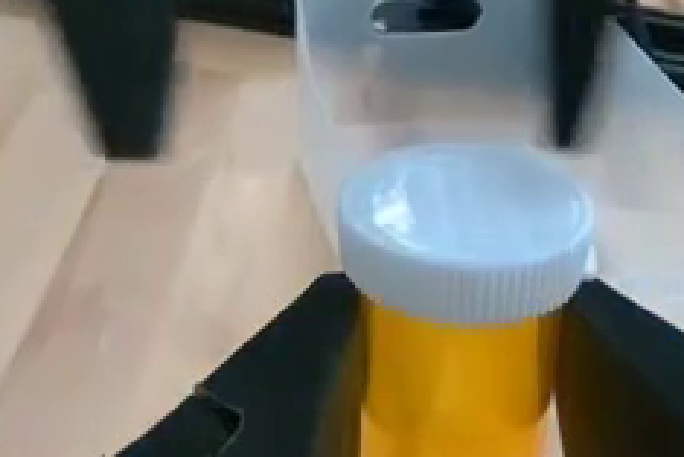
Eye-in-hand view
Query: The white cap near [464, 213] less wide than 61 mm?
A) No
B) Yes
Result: B) Yes
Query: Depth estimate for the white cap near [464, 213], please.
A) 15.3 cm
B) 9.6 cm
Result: B) 9.6 cm
